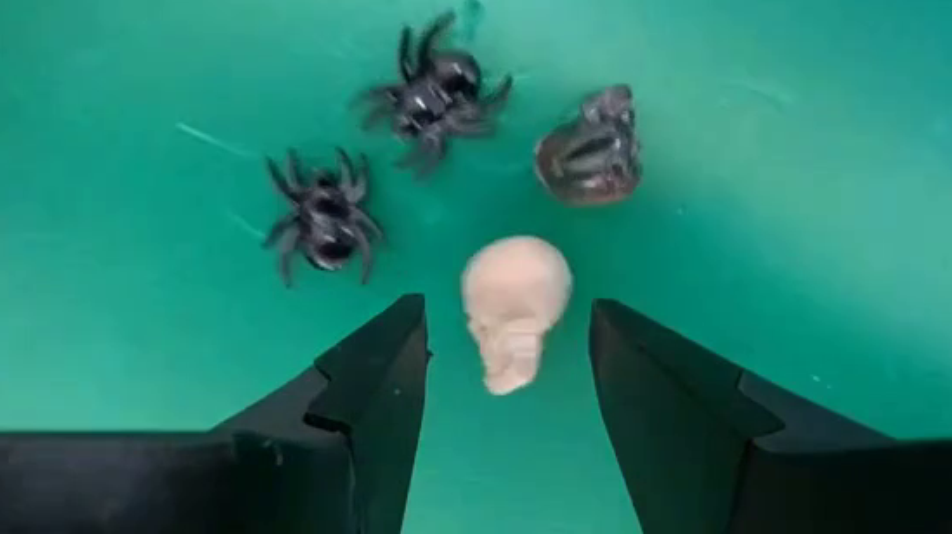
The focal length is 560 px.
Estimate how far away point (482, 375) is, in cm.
12.0
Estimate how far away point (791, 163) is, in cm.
10.4
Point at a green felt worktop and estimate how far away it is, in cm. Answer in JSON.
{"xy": [73, 103], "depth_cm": 12.4}
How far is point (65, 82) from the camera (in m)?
0.123
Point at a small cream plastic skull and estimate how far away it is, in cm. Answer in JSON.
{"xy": [514, 309], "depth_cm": 10.5}
